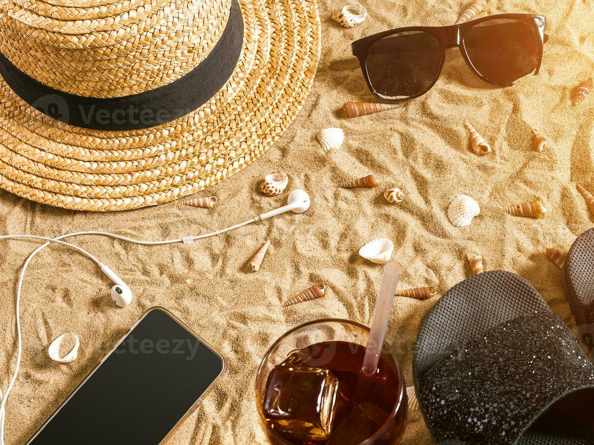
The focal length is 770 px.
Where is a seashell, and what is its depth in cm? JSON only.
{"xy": [367, 108], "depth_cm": 58.3}
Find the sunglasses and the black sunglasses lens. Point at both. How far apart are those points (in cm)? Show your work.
Sunglasses: at (428, 48), depth ≈ 59.4 cm
Black sunglasses lens: at (502, 49), depth ≈ 59.1 cm
Difference across the image ≈ 5.7 cm
Depth difference = 59.4 - 59.1 = 0.3 cm
Distance = √(difference across the image² + depth difference²) = √(5.7² + 0.3²) = 5.7 cm
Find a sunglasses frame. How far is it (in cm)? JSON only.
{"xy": [447, 43], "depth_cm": 59.1}
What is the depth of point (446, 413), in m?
0.448
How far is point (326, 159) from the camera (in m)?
0.566
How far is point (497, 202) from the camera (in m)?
0.548
